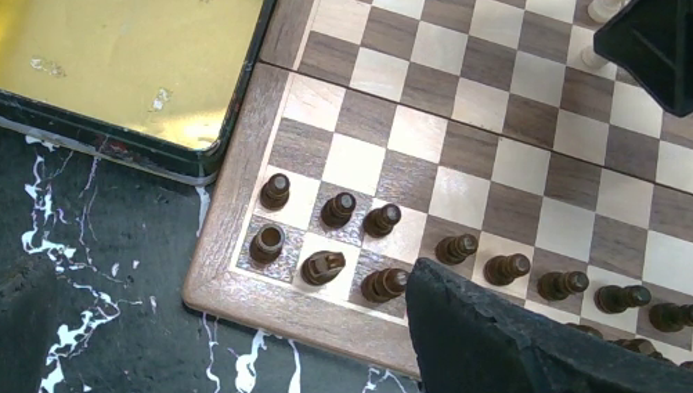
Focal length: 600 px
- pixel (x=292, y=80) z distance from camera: 34.4 cm
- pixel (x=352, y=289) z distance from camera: 31.9 cm
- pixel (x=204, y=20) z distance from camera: 36.6 cm
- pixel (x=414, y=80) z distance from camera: 36.1 cm
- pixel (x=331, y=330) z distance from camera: 31.2 cm
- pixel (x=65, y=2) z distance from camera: 34.9 cm
